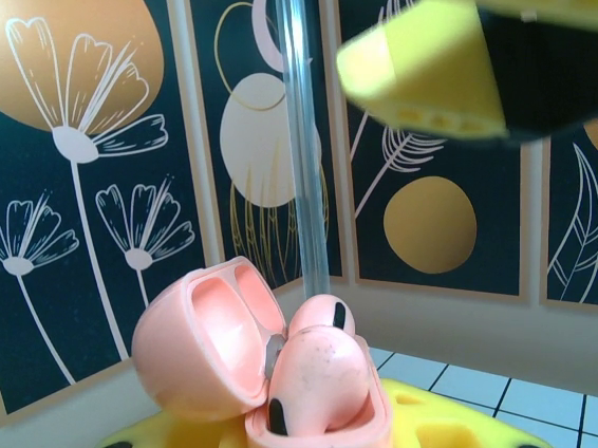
> What gripper opening do I need for the lid? Use mm. No need to be exact.
23
> Depth of the coral-pink charging case from the viewer? Use mm. No need to be exact.
54
> the depth at the lid? Use mm. No need to be exact.
60
